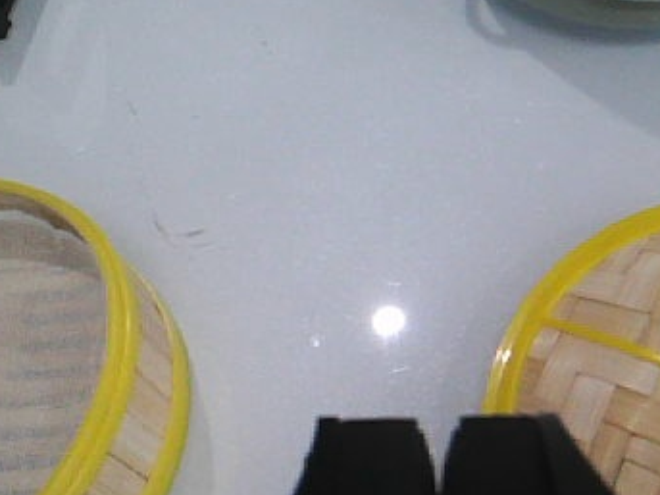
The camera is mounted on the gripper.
Is pixel (64, 141) at a shallower depth than pixel (480, 235)? Return a boolean.
false
How far apart are pixel (272, 426) and pixel (64, 141) in real space, point to point, in cm?
23.7 cm
Find the real distance, not the image one, between pixel (185, 390) and pixel (480, 235). (Unit: cm)
15.6 cm
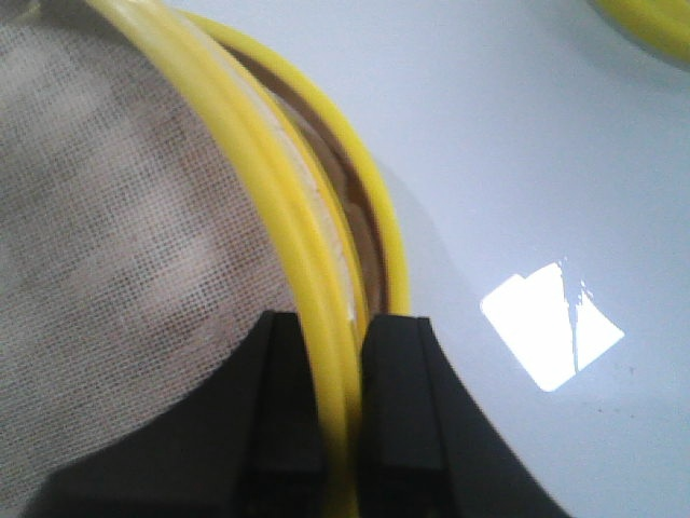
Is pixel (288, 499) at a shallower depth than pixel (102, 396)? Return a boolean.
true
How far apart are pixel (17, 371) and pixel (88, 90) in real space, point to point, in cm?
8.7 cm
Find the real distance, not the image one, between pixel (240, 327) and pixel (46, 348). (Unit: cm)
6.2 cm
